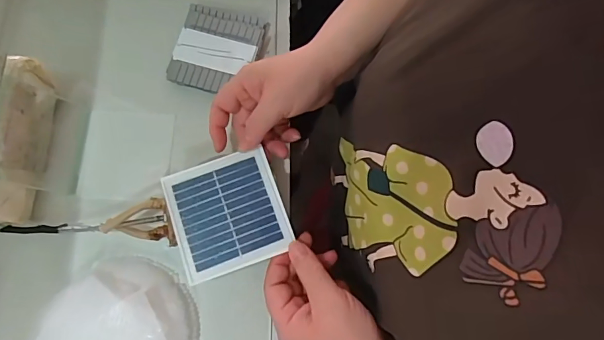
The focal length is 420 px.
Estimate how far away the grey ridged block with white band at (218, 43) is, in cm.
44.7
